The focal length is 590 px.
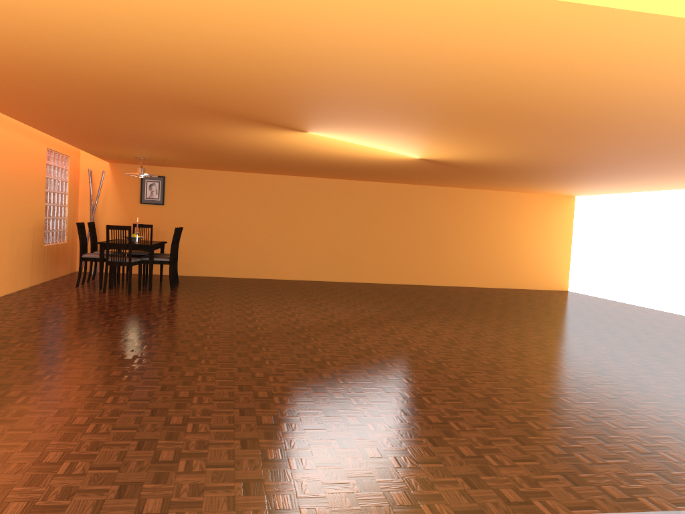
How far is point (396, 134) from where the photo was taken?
15.8 feet

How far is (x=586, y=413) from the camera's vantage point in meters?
3.24

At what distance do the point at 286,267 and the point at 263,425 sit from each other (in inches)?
280

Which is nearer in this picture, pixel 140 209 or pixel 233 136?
pixel 233 136

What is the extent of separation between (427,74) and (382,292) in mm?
5941

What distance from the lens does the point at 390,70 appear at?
9.48 ft

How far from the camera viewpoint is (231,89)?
3.51 meters

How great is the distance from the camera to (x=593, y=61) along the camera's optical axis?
255 centimetres

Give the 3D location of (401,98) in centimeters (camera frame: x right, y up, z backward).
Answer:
(35, 93, -348)

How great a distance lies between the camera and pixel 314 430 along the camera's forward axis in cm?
273

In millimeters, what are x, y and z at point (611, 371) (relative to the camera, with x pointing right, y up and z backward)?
(1965, -834, -4339)

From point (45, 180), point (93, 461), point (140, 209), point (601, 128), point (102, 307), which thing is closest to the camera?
point (93, 461)

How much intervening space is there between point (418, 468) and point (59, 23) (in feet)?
7.65

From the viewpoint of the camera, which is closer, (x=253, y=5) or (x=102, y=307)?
(x=253, y=5)

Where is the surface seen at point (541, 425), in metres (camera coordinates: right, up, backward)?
(1.01, -0.85, -3.00)

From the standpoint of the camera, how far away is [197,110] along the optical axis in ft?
14.0

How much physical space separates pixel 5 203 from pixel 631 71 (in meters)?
6.01

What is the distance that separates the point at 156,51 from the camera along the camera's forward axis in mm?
2786

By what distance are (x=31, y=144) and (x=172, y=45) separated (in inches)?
203

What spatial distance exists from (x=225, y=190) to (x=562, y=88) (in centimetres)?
719

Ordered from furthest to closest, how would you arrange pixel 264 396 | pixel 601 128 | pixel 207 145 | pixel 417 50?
pixel 207 145 > pixel 601 128 > pixel 264 396 > pixel 417 50

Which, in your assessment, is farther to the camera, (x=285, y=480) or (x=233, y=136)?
(x=233, y=136)

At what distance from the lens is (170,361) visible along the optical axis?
388cm
